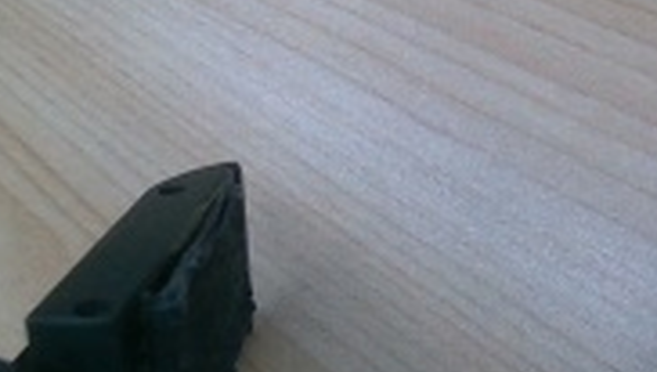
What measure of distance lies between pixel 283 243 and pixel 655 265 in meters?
0.05

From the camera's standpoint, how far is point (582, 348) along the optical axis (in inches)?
3.91

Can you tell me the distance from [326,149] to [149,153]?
2.6 cm

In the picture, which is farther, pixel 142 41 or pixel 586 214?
pixel 142 41

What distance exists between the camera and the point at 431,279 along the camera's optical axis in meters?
0.11

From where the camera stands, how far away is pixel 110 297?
0.216ft

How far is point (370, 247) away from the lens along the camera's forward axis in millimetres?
110

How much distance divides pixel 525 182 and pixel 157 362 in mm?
63

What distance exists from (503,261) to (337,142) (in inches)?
1.21

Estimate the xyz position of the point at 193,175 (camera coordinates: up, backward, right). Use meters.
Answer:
(0.001, -0.091, -0.015)

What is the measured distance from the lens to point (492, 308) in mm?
103

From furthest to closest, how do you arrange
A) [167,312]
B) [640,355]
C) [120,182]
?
[120,182]
[640,355]
[167,312]

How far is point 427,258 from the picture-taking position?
0.11 m

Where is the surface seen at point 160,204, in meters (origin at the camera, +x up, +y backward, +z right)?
(-0.002, -0.083, -0.017)

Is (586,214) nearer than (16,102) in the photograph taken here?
Yes

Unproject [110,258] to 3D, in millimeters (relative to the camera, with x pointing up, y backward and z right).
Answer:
(-6, -73, -19)

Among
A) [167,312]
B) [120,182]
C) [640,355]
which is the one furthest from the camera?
[120,182]

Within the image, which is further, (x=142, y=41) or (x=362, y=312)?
(x=142, y=41)

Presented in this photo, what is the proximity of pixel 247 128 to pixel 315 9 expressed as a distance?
25 millimetres

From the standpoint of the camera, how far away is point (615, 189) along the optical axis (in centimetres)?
10.9

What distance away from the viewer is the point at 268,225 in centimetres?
11.4

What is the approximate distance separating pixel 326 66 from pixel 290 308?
0.04 meters

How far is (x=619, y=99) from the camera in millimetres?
116
